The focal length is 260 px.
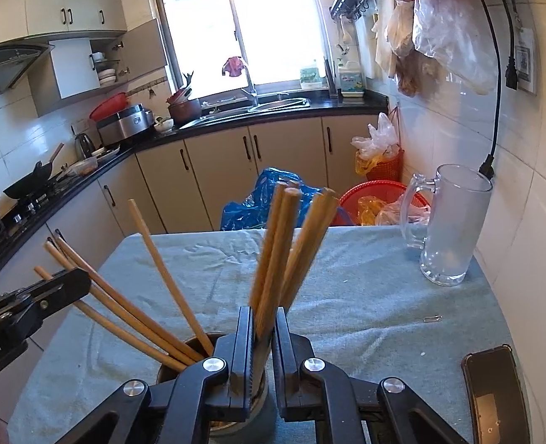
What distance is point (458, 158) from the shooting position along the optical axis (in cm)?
54.5

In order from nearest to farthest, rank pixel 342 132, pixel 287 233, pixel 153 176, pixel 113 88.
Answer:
pixel 287 233 → pixel 342 132 → pixel 153 176 → pixel 113 88

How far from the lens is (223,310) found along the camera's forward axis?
0.331 metres

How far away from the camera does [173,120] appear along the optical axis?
1.571 meters

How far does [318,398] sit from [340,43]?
176.5 cm

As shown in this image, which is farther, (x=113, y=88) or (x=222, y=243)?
(x=113, y=88)

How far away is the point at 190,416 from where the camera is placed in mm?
51

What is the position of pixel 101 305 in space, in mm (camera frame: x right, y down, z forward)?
(-300, 141, 360)

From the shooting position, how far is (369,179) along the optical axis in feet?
3.564

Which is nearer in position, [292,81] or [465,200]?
[465,200]

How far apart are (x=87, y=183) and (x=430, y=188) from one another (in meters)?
1.333

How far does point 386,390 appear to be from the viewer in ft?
0.202

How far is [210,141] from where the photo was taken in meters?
1.322

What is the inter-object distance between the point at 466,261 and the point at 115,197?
148.9 centimetres

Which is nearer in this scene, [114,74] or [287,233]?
[287,233]

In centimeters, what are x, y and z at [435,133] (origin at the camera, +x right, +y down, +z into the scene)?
(51.3, -29.1, 66.0)

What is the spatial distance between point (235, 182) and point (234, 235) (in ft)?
3.287

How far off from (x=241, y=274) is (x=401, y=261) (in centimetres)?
25.1

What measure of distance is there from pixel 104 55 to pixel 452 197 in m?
2.265

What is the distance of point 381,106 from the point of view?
111.4 centimetres

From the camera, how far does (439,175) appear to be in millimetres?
270

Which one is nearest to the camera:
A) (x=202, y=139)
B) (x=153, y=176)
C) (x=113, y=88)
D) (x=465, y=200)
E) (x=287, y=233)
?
(x=287, y=233)

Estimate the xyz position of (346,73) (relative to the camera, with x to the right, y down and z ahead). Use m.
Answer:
(0.470, -0.945, 1.382)
